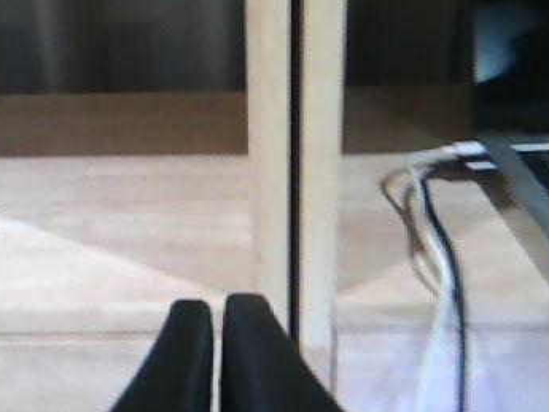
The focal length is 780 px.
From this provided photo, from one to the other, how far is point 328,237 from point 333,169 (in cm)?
3.9

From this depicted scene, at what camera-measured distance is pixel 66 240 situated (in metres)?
0.471

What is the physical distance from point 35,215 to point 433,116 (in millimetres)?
318

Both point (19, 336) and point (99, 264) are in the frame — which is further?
point (99, 264)

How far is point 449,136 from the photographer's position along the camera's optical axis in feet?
1.966

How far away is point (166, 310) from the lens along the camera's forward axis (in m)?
0.421

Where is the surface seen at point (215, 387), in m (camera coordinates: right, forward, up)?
(-0.007, 0.093, -0.021)

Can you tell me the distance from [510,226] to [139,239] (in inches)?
8.78

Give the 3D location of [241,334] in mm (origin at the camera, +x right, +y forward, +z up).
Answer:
(-4, 96, -16)

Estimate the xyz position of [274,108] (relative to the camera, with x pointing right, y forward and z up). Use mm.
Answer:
(0, 364, 45)

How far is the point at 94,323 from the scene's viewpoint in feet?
1.372

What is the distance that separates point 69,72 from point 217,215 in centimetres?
31.0

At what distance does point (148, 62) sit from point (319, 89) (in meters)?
0.412

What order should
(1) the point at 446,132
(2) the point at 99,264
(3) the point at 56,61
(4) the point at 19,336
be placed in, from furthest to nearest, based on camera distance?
(3) the point at 56,61, (1) the point at 446,132, (2) the point at 99,264, (4) the point at 19,336

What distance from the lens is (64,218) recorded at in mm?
492

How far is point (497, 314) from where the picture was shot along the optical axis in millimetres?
427

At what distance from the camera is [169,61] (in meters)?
0.738

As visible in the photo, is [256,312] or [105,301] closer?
[256,312]

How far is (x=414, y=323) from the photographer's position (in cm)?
43.1

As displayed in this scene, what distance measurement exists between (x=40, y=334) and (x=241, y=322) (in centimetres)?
34.4

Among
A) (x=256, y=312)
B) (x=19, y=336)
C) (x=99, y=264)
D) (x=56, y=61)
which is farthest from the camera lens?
(x=56, y=61)

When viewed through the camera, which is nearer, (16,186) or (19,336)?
(19,336)

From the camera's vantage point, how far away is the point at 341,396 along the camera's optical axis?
0.454m
